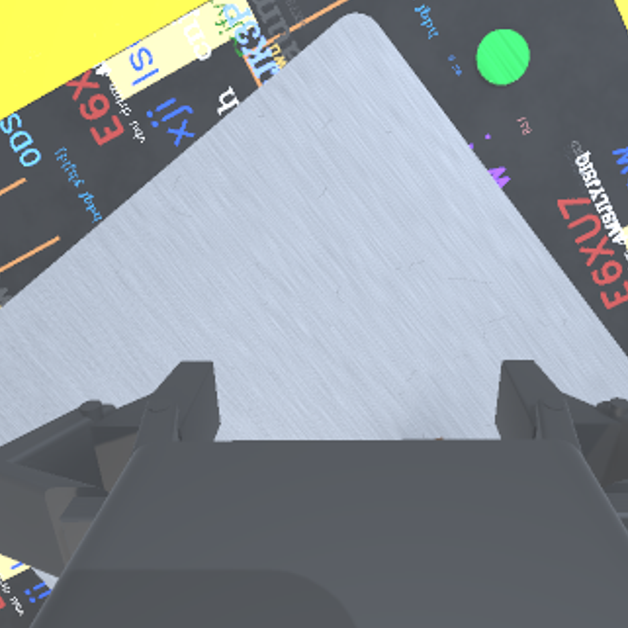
Check whether the coin lies right of the TCP. Yes.
Check whether the spot at pixel <568, 87> lies right of the TCP. Yes.
Check whether the spot at pixel <45, 392> lies right of the TCP. No.
Project the fingertip-to-coin vector onto the approach axis: how long is it (centimetres)? 14.8 centimetres.
Quick one: in the hand's frame, is the coin up or down from the tool line, and how far (centimetres)? Up 8.9 centimetres.
Along the viewing direction, how far away is the spot at pixel <45, 392> (centimetres)? 28.0 centimetres.
